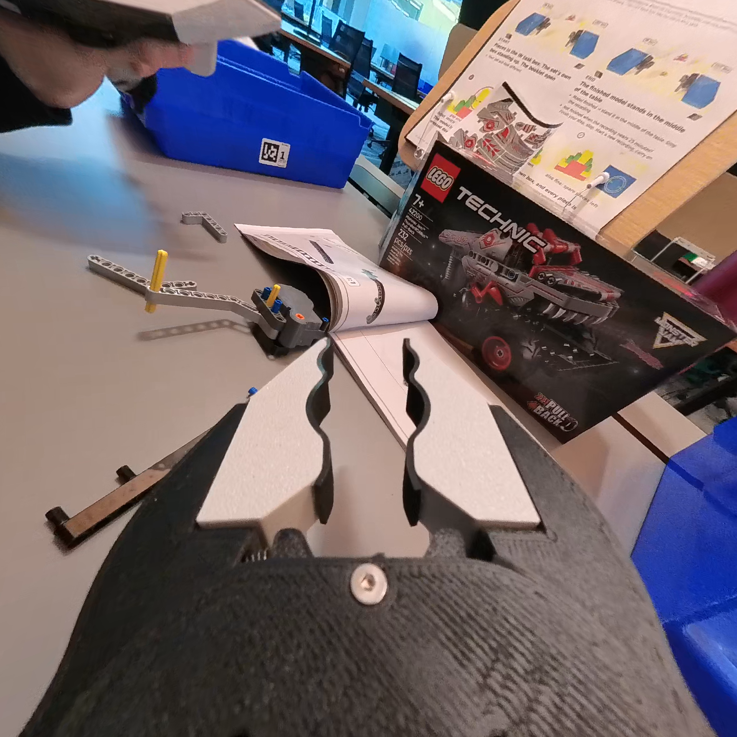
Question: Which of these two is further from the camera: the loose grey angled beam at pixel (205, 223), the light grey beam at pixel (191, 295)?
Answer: The loose grey angled beam

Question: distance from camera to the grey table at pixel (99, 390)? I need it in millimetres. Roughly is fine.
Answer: 159mm

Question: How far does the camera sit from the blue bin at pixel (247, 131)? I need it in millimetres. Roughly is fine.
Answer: 374mm

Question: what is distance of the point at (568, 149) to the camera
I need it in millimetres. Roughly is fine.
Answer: 337mm

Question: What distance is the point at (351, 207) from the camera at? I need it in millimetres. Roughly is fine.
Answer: 483mm

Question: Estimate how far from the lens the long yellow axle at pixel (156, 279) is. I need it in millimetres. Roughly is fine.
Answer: 174mm

